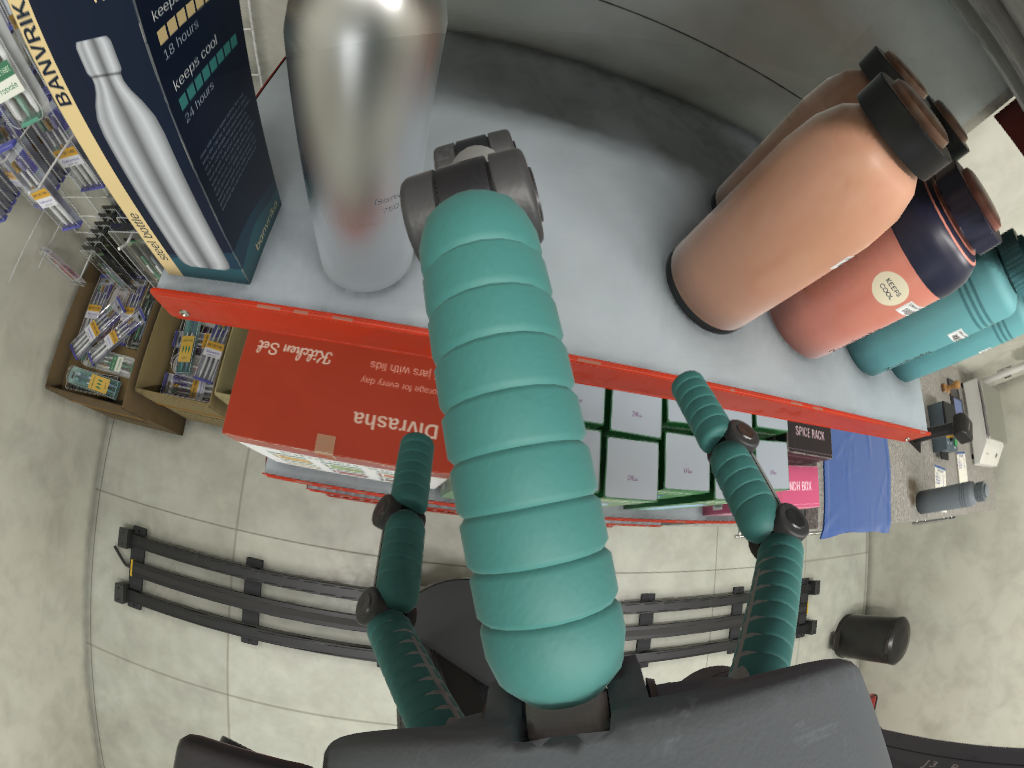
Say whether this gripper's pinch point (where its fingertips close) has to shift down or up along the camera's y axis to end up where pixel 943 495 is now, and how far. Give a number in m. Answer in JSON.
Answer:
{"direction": "down", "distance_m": 0.316}

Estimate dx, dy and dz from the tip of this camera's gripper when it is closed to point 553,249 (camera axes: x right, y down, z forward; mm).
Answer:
(27, -100, 196)

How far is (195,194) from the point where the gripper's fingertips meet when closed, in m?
0.210

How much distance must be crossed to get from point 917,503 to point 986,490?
22.7cm

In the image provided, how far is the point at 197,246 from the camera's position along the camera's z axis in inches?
9.65

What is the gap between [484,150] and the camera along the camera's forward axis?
0.264 feet

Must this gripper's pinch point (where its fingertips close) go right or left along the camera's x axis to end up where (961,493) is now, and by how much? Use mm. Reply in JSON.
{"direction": "right", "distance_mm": 1173}

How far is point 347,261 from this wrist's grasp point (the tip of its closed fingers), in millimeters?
164

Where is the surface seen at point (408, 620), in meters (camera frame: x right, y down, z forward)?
(-0.035, 0.080, 0.135)

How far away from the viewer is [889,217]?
20.6 centimetres

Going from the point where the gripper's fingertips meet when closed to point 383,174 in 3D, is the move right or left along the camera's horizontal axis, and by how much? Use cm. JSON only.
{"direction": "left", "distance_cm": 7.3}

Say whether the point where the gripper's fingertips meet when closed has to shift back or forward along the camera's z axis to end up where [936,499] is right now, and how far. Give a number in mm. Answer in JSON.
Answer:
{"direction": "forward", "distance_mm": 637}

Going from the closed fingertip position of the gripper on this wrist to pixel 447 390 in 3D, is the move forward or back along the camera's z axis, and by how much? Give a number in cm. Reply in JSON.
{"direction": "back", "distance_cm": 12.8}

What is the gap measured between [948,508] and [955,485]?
0.215 ft

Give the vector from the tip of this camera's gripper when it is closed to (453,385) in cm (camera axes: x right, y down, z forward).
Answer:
(-1.5, 1.5, -12.8)

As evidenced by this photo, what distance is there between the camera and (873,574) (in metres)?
1.784

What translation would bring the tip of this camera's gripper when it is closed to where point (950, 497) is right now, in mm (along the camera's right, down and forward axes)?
(1163, 318, 593)

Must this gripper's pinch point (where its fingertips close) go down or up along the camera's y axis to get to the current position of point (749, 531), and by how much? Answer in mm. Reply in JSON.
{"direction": "down", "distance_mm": 62}

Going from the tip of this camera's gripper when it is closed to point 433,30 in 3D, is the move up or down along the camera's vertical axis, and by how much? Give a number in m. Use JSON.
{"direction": "up", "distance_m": 0.127}

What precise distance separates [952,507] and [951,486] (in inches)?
2.27
